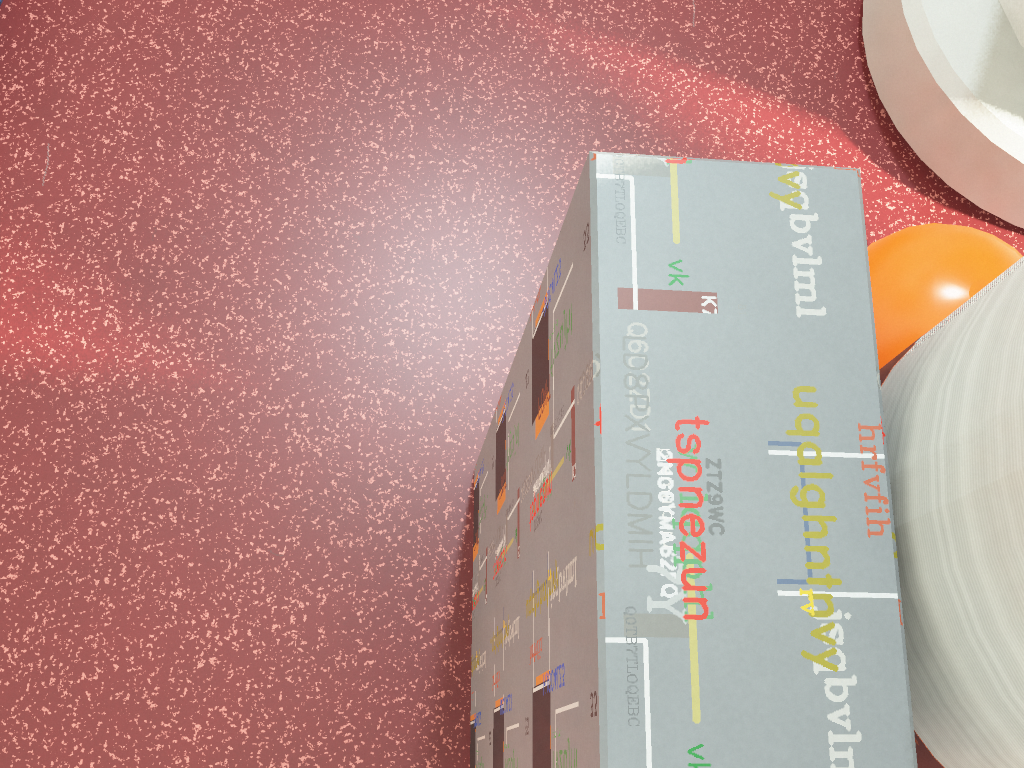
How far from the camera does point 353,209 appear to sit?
0.350 meters

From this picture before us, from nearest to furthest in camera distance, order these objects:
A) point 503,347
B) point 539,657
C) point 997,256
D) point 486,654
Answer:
point 539,657
point 486,654
point 997,256
point 503,347

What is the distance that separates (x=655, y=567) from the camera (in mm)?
145

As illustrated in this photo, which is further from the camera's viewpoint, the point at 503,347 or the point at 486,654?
the point at 503,347

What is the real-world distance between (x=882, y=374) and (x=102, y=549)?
21.0 centimetres

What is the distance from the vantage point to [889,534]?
0.493ft

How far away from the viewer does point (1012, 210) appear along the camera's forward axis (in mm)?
365

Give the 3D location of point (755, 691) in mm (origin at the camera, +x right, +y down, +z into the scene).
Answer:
(29, 36, 142)

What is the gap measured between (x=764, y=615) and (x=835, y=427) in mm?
26

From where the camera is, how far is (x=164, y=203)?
0.343 meters

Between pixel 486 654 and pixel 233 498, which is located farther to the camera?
pixel 233 498

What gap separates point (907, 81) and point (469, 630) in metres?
0.209

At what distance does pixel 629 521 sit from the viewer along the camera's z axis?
0.147 meters

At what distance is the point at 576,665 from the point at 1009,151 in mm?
254

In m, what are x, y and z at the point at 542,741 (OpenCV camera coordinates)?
(0.005, 0.055, 0.183)

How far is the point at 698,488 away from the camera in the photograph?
14.9cm

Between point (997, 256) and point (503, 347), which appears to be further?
point (503, 347)

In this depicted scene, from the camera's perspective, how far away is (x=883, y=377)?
0.603 ft

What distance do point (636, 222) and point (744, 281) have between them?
16 millimetres

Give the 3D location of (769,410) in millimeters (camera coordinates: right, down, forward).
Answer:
(33, 3, 154)

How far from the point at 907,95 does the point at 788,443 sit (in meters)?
0.248

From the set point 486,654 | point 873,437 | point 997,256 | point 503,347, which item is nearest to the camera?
point 873,437

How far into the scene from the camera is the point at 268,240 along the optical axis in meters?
0.343
